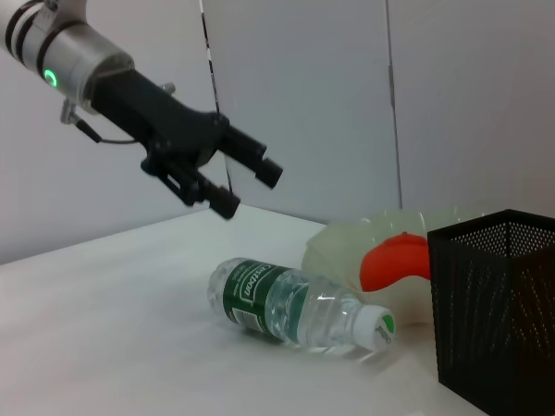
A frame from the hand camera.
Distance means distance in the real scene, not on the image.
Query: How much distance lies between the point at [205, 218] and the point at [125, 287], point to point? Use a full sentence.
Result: The distance of the point at [205, 218] from the point at [125, 287] is about 29.0 cm.
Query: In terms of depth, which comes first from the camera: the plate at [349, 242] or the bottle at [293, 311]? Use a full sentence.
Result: When the plate at [349, 242] and the bottle at [293, 311] are compared by distance to the camera, the closer is the bottle.
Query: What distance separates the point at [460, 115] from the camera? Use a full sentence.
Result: The camera sees the point at [460, 115] at a depth of 57.4 cm.
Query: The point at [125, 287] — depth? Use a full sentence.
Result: Seen from the camera, the point at [125, 287] lies at a depth of 66.5 cm.
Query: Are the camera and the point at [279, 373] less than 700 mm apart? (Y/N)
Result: Y
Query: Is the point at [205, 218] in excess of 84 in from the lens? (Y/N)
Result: N
